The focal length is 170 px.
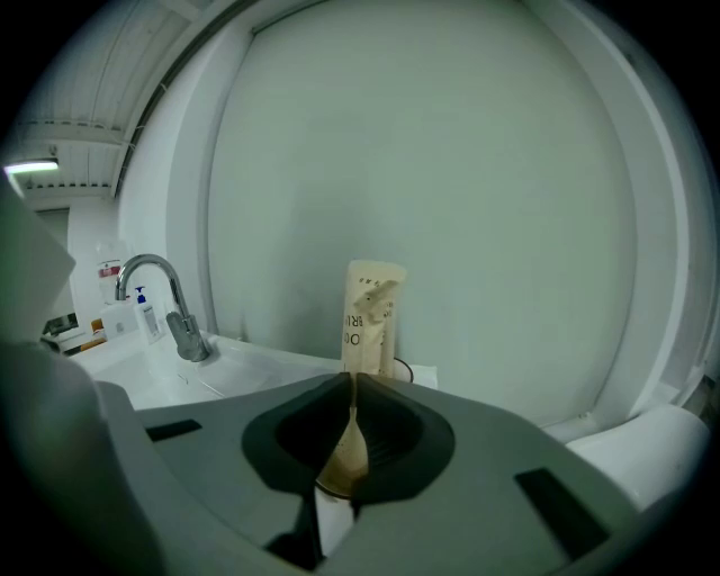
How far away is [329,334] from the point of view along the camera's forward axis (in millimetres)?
417

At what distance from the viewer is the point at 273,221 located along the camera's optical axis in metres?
0.408

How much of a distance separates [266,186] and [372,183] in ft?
0.991

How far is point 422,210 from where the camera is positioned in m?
0.313

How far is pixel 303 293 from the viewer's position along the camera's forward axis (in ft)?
1.371

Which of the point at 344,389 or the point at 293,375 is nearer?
the point at 344,389

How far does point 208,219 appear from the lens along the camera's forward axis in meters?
0.487

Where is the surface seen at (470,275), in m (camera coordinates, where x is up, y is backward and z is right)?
(0.030, -0.309, 0.233)

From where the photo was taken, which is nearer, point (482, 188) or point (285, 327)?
point (482, 188)

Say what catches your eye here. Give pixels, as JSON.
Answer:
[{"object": "wrapped toothbrush", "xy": [371, 315]}]

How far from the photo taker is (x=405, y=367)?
19.5cm

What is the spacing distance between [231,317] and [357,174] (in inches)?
23.63

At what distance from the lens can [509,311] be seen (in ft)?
0.969

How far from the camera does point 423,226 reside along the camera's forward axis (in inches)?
12.53

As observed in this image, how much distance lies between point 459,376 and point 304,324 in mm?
412

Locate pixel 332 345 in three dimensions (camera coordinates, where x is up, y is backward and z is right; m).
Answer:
(-0.144, -0.419, -0.063)

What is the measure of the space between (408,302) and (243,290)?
1.594ft
